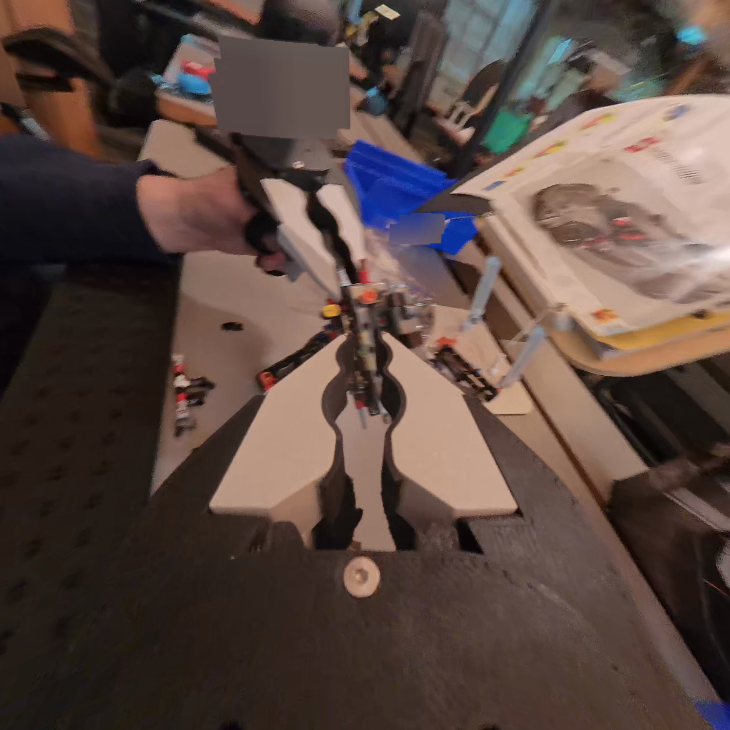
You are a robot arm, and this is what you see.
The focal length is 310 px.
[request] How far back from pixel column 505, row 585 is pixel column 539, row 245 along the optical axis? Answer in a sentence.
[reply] Pixel column 539, row 245 is farther by 304 mm.
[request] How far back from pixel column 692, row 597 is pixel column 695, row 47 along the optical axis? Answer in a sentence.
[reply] Pixel column 695, row 47 is farther by 3961 mm.
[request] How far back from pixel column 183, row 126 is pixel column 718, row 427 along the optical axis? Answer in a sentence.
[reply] Pixel column 718, row 427 is farther by 300 mm.
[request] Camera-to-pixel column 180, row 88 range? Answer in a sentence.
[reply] Pixel column 180, row 88 sits about 653 mm away.
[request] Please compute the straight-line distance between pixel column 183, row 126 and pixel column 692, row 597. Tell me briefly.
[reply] ~1071 mm
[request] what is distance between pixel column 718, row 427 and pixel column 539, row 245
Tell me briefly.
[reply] roughly 1088 mm
